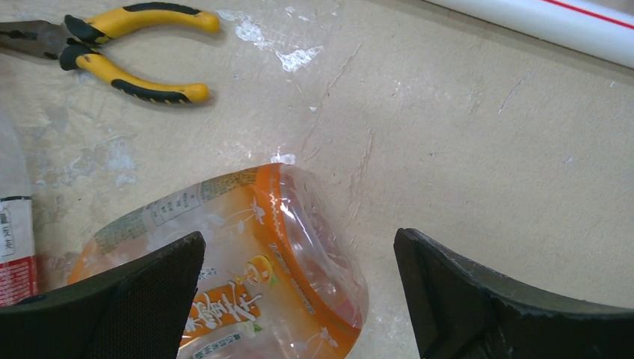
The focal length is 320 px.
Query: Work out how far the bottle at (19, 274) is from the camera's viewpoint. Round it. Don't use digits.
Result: nineteen centimetres
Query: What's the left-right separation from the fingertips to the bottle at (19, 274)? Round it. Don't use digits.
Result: seventeen centimetres left
